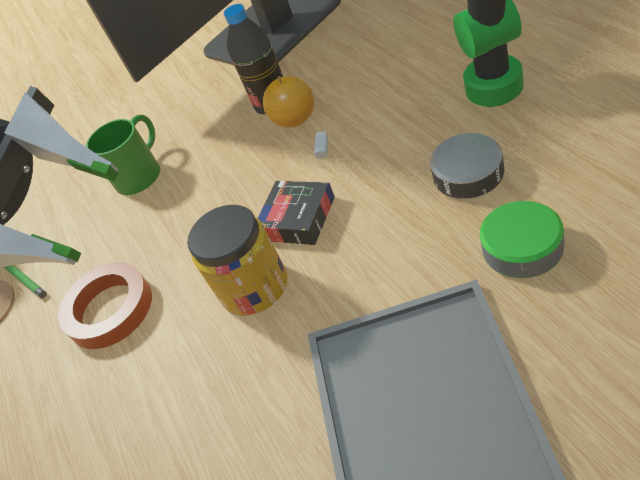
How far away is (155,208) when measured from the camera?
37.86 inches

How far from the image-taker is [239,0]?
1295mm

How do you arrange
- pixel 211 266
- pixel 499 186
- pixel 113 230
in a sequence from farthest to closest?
1. pixel 113 230
2. pixel 499 186
3. pixel 211 266

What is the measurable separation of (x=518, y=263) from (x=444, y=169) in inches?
6.36

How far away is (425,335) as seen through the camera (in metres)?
0.70

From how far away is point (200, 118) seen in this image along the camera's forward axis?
1075mm

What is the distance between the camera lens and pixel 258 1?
1115 mm

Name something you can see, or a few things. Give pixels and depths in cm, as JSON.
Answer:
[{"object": "mug", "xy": [128, 155], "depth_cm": 95.3}, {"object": "jar", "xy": [237, 259], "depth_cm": 71.6}]

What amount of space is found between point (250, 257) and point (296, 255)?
0.11 m

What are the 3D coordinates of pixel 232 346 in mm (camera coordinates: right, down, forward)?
(-98, 120, 764)

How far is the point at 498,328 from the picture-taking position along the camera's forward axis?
26.41 inches

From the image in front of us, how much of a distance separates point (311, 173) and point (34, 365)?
1.391 feet

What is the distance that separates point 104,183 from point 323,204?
15.24 inches

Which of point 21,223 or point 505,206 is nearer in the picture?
point 505,206

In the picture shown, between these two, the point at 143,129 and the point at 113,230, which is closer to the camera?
the point at 113,230

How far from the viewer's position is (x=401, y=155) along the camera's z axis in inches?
34.95

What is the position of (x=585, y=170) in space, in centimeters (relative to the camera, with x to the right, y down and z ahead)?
(30.6, -8.0, 78.3)

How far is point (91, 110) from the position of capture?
118.7cm
